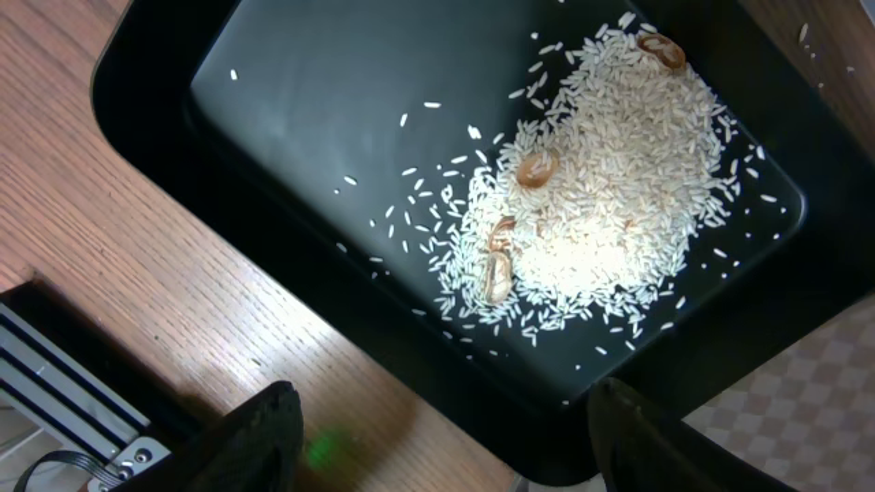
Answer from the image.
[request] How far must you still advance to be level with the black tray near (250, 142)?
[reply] Looks like 13.6 centimeters.
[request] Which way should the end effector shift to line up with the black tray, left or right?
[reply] That's left.
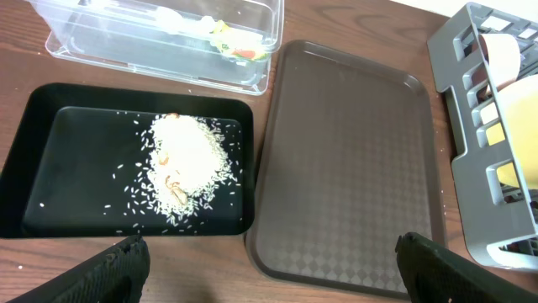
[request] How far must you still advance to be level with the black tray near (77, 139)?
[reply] Looks like 25.0 centimeters.
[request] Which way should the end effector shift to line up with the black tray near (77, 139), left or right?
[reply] That's left.
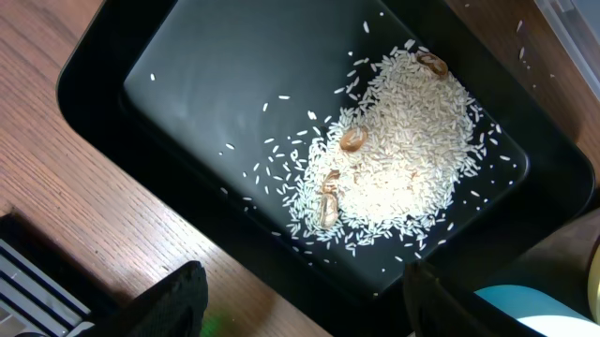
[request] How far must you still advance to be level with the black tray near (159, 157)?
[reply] Looks like 12.2 centimeters.
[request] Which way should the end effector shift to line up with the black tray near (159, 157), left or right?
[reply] That's left.
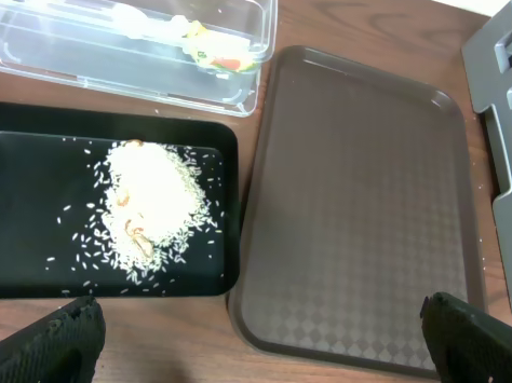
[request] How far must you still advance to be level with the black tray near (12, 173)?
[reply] Looks like 25.0 centimeters.
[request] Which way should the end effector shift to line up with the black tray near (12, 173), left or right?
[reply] That's left.
